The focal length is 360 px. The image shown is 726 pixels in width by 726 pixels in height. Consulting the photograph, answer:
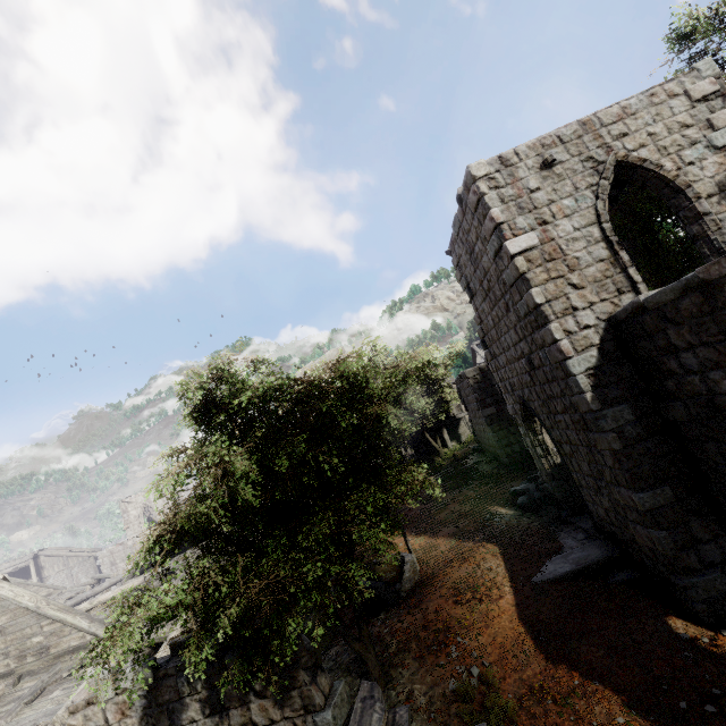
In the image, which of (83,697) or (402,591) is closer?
(83,697)

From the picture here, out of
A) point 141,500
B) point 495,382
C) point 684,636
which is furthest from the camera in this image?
point 141,500

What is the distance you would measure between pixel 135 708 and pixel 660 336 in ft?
38.4

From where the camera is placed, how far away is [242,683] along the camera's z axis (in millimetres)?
6086

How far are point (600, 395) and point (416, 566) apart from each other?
7.97m

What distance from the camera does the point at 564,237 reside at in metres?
8.10

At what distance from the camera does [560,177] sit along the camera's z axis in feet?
27.3

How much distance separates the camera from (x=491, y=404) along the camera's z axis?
18047 mm

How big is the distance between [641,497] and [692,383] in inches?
95.1

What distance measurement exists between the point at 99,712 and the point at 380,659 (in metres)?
5.55

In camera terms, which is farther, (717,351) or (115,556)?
(115,556)

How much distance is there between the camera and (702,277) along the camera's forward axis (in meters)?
5.24

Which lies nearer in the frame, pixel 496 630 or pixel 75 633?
pixel 496 630

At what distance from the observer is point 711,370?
5.76 meters

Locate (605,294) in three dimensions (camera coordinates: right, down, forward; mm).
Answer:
(5212, -1477, 7812)

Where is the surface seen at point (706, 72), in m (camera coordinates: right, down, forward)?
(7.84, -6.65, 8.30)

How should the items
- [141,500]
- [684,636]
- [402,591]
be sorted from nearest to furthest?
[684,636] < [402,591] < [141,500]

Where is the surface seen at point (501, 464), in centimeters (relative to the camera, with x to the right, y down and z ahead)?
(712, 520, 1861)

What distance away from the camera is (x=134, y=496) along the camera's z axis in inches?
1654

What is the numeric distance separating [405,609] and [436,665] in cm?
205

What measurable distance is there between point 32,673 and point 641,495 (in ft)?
59.0

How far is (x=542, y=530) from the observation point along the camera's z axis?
1158 cm

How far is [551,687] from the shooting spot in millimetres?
6516
